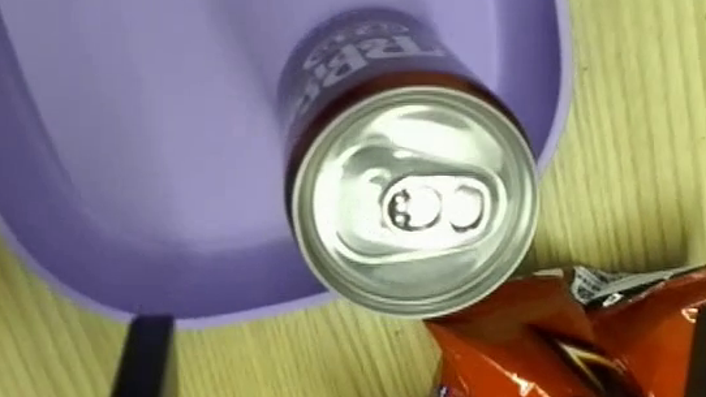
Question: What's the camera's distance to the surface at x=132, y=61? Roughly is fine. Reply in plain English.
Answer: The distance between the camera and the surface at x=132, y=61 comes out to 31 cm.

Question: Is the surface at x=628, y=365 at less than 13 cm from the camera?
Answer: No.

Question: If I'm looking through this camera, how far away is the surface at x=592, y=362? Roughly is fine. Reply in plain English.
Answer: From the look of it, the surface at x=592, y=362 is 28 cm from the camera.

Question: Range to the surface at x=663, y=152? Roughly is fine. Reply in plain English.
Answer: The surface at x=663, y=152 lies at roughly 33 cm from the camera.

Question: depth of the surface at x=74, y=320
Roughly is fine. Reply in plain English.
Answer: The distance from the camera to the surface at x=74, y=320 is 33 cm.

